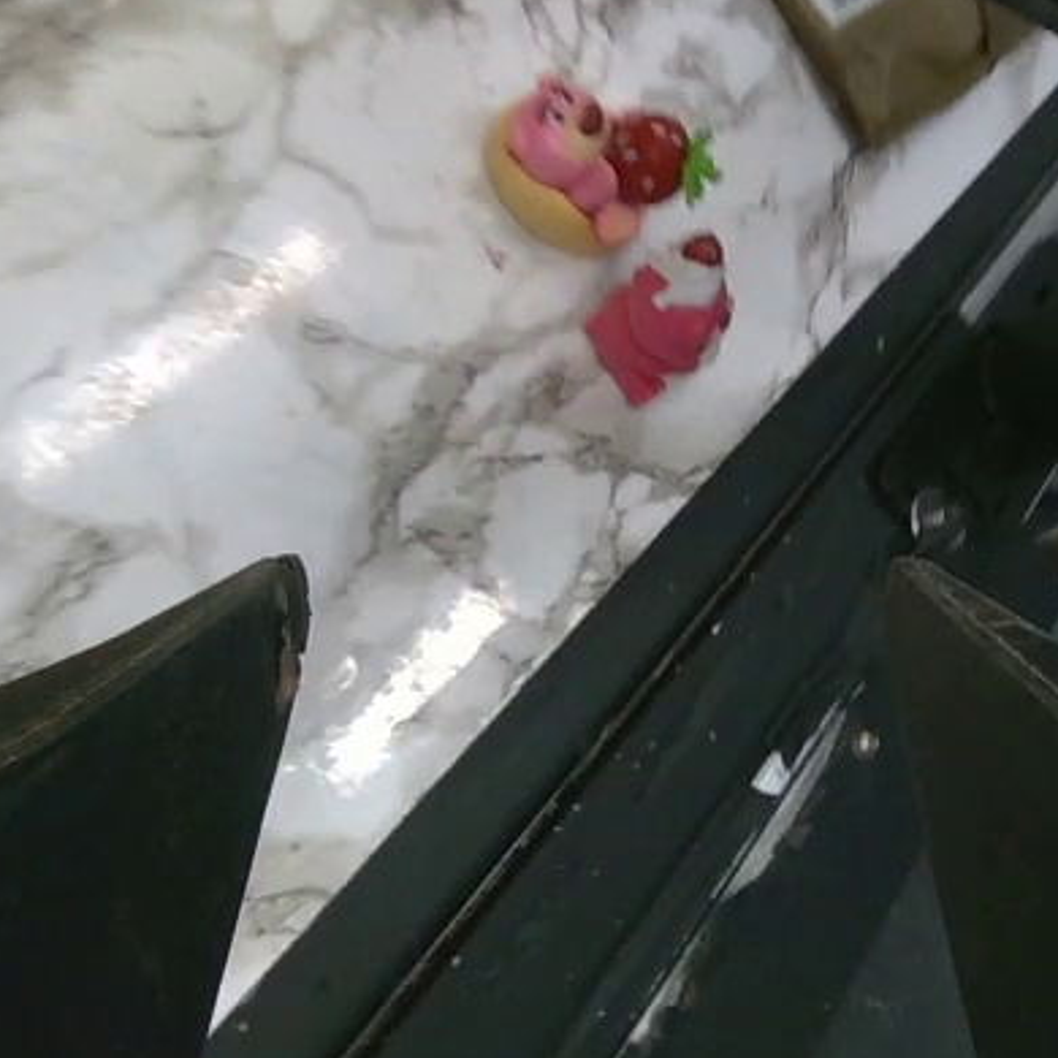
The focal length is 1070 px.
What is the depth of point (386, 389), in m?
0.33
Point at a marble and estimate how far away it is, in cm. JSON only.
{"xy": [155, 294], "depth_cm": 30.2}
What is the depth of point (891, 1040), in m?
0.38
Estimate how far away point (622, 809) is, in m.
0.34
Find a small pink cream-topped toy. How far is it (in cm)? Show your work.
Location: (579, 169)
Edge pixels: (490, 138), (663, 200)
Apparent span = √((663 - 490)² + (200 - 138)²) = 184 px
True span ≈ 6.3 cm
Depth = focal length · true span / apparent span = 1070 · 6.3 / 184 = 36.6 cm
